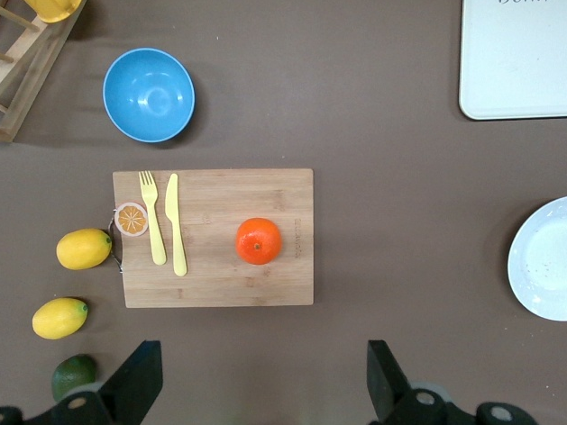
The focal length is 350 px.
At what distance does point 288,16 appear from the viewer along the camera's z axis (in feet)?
1.81

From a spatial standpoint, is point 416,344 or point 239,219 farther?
point 416,344

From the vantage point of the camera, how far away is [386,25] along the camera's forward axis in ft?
1.82

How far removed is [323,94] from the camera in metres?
0.57

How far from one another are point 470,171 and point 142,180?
55.0 cm

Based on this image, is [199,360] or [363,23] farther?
[199,360]

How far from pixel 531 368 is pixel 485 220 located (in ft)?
1.01

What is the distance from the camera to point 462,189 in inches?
23.45

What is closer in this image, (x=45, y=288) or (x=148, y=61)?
(x=148, y=61)

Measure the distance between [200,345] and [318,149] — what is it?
40.9 cm

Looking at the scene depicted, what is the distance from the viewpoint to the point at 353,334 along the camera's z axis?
2.076 feet

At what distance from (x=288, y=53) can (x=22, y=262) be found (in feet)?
1.89

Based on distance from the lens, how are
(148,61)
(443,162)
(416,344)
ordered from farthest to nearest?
(416,344), (443,162), (148,61)

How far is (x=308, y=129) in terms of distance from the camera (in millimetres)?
578

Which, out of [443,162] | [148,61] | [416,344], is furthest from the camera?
[416,344]

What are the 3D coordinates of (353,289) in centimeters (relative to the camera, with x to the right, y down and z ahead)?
(12.5, 13.8, 62.0)

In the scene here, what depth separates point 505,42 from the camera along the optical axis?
558mm

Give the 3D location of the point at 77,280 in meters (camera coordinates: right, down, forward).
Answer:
(-0.361, 0.120, 0.613)

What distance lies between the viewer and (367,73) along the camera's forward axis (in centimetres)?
56.6

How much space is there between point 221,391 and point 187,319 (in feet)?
0.51

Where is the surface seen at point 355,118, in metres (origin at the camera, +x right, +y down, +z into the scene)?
(0.119, -0.155, 0.576)

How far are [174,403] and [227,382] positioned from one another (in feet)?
0.36

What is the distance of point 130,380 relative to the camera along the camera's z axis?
0.12 meters
